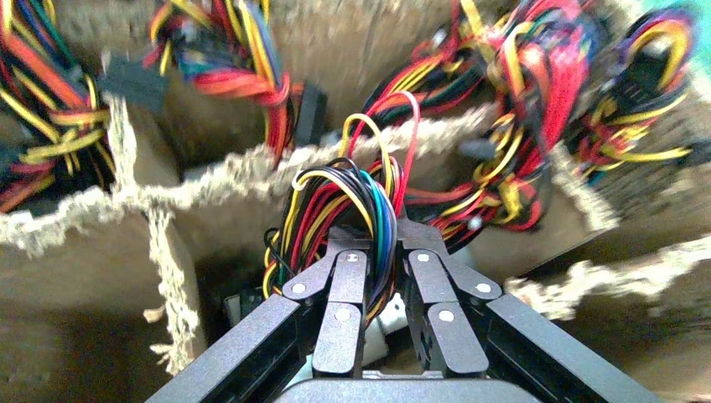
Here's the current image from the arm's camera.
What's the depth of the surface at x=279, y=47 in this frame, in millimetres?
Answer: The surface at x=279, y=47 sits about 200 mm away.
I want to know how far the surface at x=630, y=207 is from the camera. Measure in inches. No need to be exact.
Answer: 9 in.
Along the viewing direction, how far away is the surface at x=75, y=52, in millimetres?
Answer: Somewhere near 161 mm.
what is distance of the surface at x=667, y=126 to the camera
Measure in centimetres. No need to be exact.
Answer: I'd estimate 19 cm.
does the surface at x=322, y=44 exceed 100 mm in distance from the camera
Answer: Yes.
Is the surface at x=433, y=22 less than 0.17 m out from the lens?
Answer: No.
